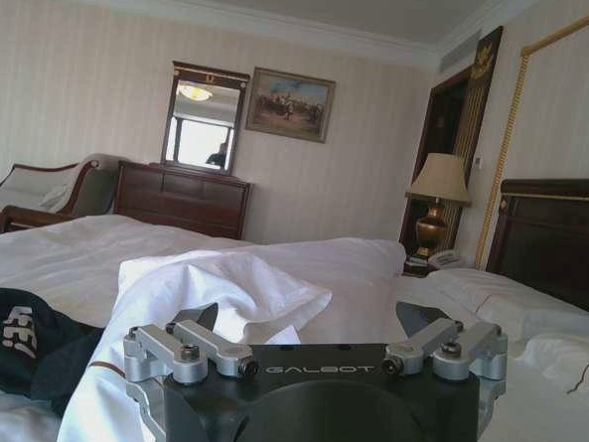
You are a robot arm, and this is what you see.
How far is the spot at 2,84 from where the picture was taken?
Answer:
roughly 11.7 ft
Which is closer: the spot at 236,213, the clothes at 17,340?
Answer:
the clothes at 17,340
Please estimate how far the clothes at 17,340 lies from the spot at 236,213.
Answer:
roughly 9.3 ft
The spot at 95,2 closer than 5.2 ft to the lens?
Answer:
nope
